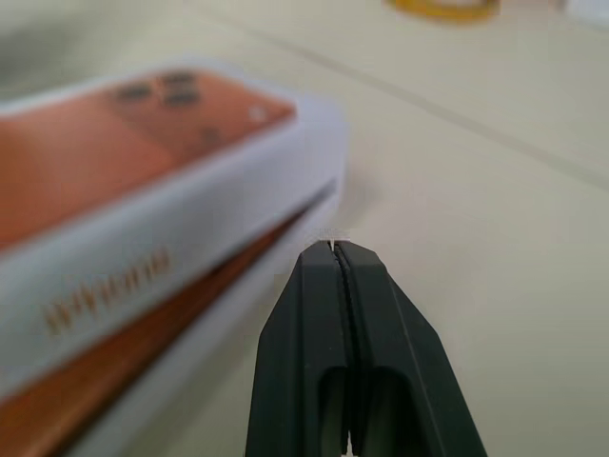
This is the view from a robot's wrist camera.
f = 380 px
how far apart the phone located at (95, 381) and the surface at (460, 133)
(1) 8 inches
(2) 13 inches
(3) 5 inches
(4) 21 inches
(1) 8 inches

Compute the depth of the phone located at (95, 381) in camera coordinates. Round it.
3 inches

Compared with the surface at (357, 441), is the surface at (97, 302) farther from the camera?
(1) Yes
(2) No
(1) Yes

What depth does the camera see the surface at (369, 252) at?
(1) 5 inches
(2) 2 inches
(3) 3 inches
(3) 3 inches

I want to know how far the surface at (460, 133) is from the camera.
(1) 14 inches
(2) 8 inches
(2) 8 inches

Pick the farther one: the surface at (165, 342) or the surface at (327, 270).
(1) the surface at (165, 342)
(2) the surface at (327, 270)
(1) the surface at (165, 342)

Now find how far the surface at (97, 302) is from the surface at (511, 145).
(1) 17 inches
(2) 4 inches
(3) 8 inches
(3) 8 inches

